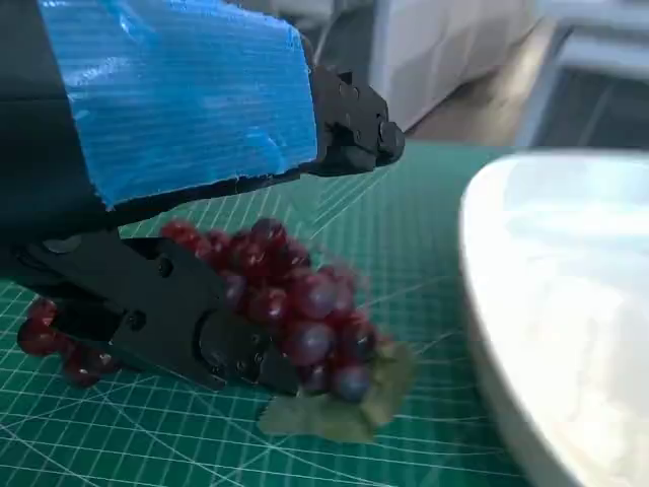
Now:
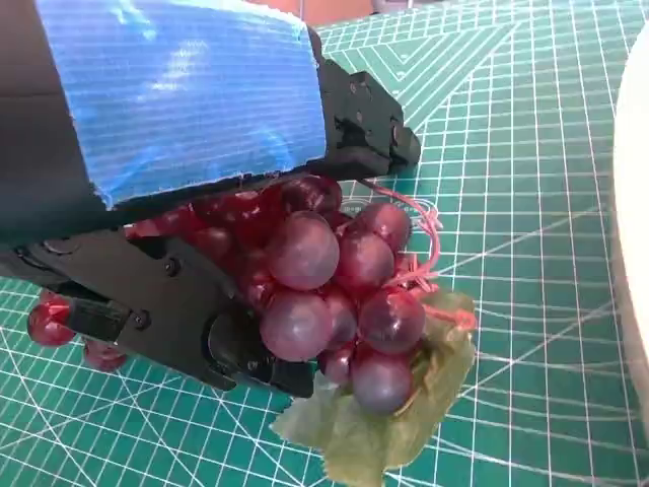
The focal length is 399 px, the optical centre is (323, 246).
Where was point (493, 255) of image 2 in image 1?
[386, 300]
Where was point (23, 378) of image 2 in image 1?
out of view
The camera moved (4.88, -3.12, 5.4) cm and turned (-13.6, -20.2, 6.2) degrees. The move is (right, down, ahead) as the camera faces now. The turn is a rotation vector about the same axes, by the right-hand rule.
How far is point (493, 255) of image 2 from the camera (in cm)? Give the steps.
Same point in image 1: (386, 300)
Lens distortion: small
Corrected for the turn = (386, 300) rotated by (13.6, 20.2, -6.2) degrees = (547, 188)
Disparity in y = 188 - 255 = -67 px
Pixels from centre = 188 - 246 = -58 px
Depth = (focal length * move down - pixels from centre * move ahead) / disparity = (399 * (-3.12) - (-58) * 5.4) / (-67) = (-1244.88 - (-313.2)) / (-67) = -931.68 / (-67) = 13.9 cm
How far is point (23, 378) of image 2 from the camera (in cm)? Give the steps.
Same point in image 1: out of view, so can't triangulate
Depth by eye ~ 17.4 cm
